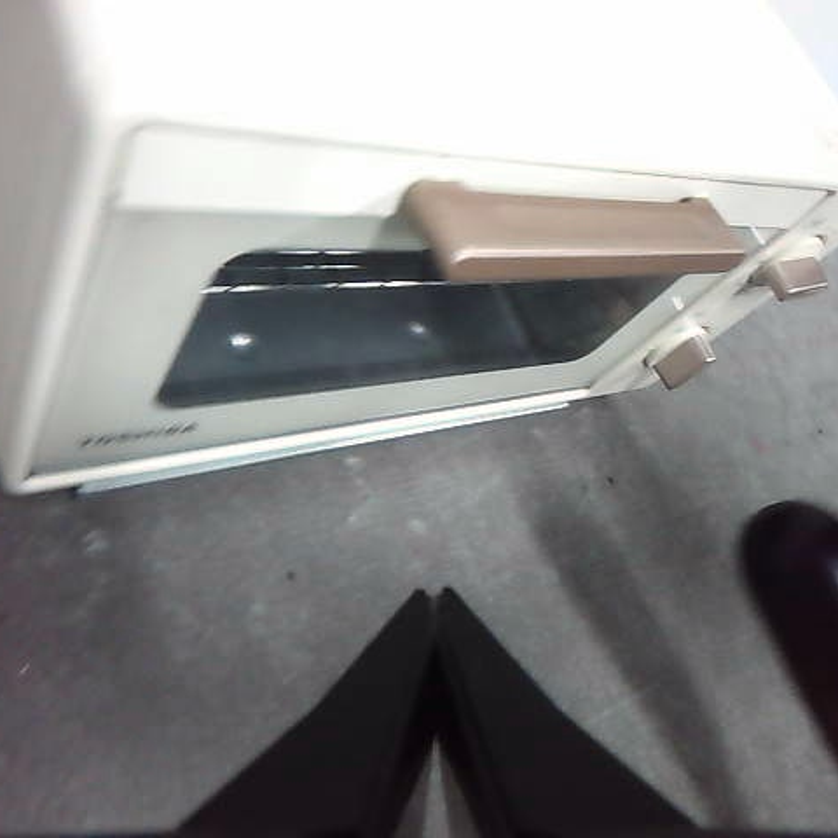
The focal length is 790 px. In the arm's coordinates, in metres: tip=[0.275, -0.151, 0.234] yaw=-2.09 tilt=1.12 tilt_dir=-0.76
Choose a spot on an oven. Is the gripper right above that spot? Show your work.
Oven: at (353, 191)
Spot straight below the gripper: below the image
Gap right in the image ≈ -0.018 m
Gap up in the image ≈ 0.119 m
Image right, in the arm's axes = (cos(yaw), sin(yaw)) = (cos(-2.09), sin(-2.09)) = (-0.496, -0.868)
Image up, in the arm's axes = (-sin(yaw), cos(yaw)) = (0.868, -0.496)
Move = gap right · image right + gap up · image up = -0.018 · (-0.496, -0.868) + 0.119 · (0.868, -0.496) = (0.112, -0.043) m
Target = tip + move = (0.275, -0.151) + (0.112, -0.043) = (0.387, -0.194) m
Length of the move = √(0.112² + (-0.043)²) = 0.120 m
Lined up (within 0.02 m)? 0.120 ≥ 0.02, so no
